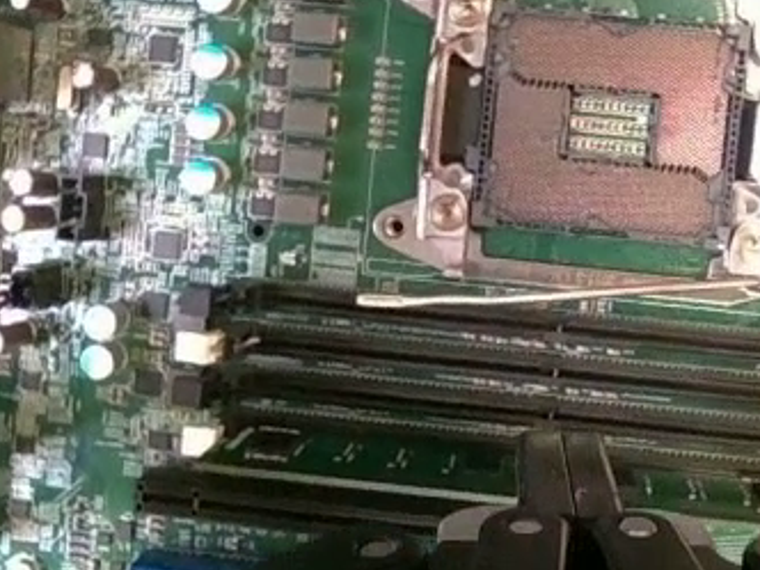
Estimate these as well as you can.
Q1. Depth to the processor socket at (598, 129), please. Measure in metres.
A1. I'd estimate 0.21 metres.

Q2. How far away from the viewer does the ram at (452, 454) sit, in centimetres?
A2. Maybe 21 centimetres.

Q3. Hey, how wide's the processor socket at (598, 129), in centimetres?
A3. The processor socket at (598, 129): about 6 centimetres.

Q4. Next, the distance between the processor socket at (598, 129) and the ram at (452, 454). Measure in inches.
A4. I get 3 inches.

